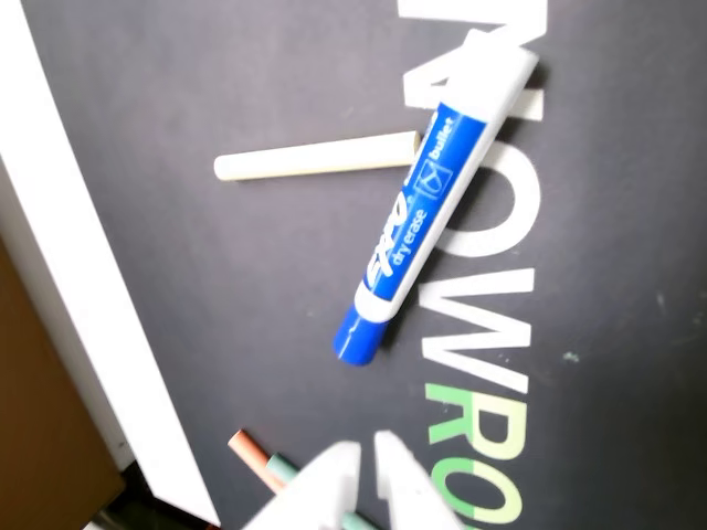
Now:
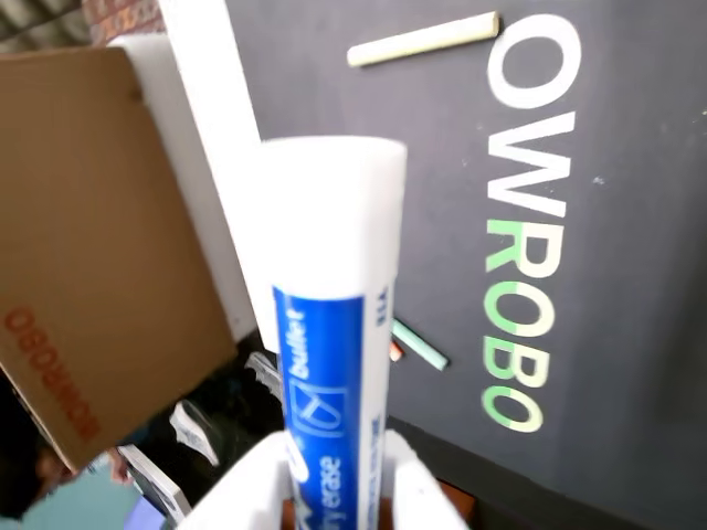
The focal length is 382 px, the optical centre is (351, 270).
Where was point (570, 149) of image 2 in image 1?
[530, 314]
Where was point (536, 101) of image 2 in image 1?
[481, 248]
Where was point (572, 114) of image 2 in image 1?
[531, 271]
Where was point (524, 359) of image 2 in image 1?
out of view
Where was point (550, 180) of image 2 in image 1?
[505, 347]
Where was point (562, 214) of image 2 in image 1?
[524, 390]
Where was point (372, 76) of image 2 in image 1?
[254, 194]
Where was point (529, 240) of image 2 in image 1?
[483, 414]
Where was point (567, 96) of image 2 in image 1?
[522, 248]
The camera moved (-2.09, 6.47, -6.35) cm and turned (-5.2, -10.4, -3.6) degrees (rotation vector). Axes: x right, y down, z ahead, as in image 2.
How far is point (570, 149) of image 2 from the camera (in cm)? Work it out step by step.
Same point in image 1: (530, 314)
Lens distortion: small
With the camera's turn undone = (530, 314) rotated by (5.2, 10.4, 3.6) degrees = (619, 297)
Shift in y = 297 - 149 = 148 px
Pixels from centre = 297 - 270 = 27 px
Depth = (focal length × move down - pixels from centre × move ahead) / shift = (382 × 6.47 - 27 × (-6.35)) / 148 = (2471.54 - (-171.45)) / 148 = 2642.99 / 148 = 17.9 cm
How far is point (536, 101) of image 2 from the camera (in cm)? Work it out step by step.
Same point in image 1: (481, 248)
Lens distortion: small
With the camera's turn undone = (481, 248) rotated by (5.2, 10.4, 3.6) degrees = (568, 221)
Shift in y = 221 - 101 = 120 px
Pixels from centre = 221 - 270 = -49 px
Depth = (focal length × move down - pixels from centre × move ahead) / shift = (382 × 6.47 - (-49) × (-6.35)) / 120 = (2471.54 - 311.15) / 120 = 2160.39 / 120 = 18.0 cm
